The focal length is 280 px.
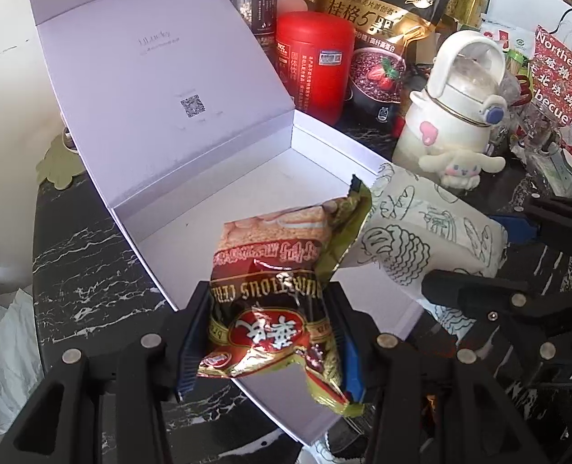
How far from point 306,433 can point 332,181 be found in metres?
0.25

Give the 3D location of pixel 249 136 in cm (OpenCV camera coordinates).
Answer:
(-3.6, -9.7, 26.8)

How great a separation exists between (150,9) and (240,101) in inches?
6.01

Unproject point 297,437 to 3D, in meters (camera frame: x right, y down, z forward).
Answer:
(0.008, 0.110, 0.118)

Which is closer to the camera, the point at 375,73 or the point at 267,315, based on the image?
the point at 267,315

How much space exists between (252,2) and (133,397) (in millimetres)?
360

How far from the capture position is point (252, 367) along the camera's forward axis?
3.58 inches

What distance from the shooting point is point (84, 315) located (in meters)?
0.20

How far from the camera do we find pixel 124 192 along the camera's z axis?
20.0 centimetres

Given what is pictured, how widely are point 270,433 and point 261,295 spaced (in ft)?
0.48

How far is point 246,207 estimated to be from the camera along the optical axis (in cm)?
27.5

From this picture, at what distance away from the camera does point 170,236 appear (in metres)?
0.25

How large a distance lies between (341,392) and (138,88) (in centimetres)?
26.5

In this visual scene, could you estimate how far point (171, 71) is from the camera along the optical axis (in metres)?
0.21

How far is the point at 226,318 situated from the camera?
0.09 m

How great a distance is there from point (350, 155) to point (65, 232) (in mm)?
329

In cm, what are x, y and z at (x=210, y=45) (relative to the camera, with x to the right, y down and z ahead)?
(-7.7, -19.4, 23.4)

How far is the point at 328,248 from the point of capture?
10.3 centimetres

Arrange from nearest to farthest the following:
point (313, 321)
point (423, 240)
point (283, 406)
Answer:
1. point (313, 321)
2. point (423, 240)
3. point (283, 406)

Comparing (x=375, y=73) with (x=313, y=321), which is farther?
(x=375, y=73)

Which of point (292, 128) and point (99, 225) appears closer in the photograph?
point (99, 225)

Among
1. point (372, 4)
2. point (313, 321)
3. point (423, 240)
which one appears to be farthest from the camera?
point (372, 4)

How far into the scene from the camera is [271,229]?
9.9cm
